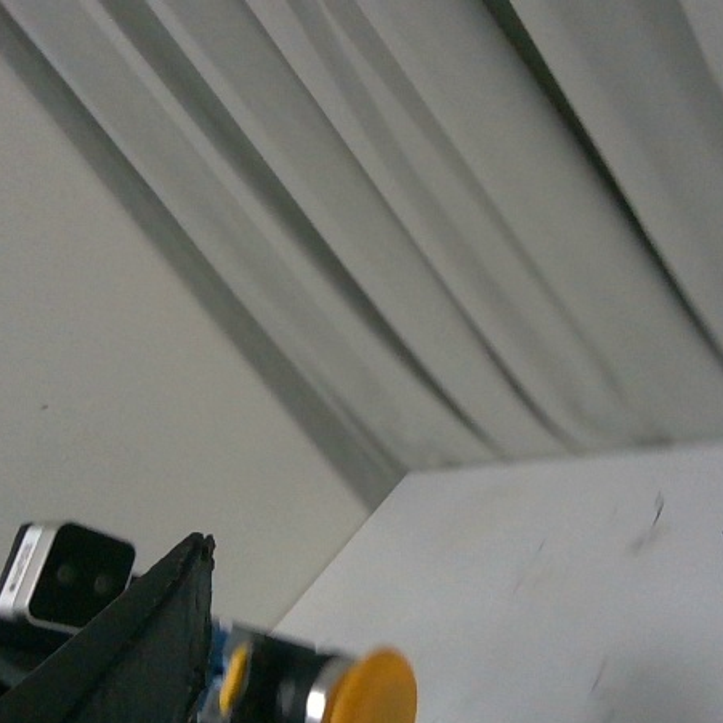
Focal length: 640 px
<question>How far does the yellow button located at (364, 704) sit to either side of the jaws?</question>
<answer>1.6 cm to the left</answer>
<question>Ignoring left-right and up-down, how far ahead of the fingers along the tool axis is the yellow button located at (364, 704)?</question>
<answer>3.2 cm</answer>
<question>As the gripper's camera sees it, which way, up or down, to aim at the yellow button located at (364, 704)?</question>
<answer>down</answer>
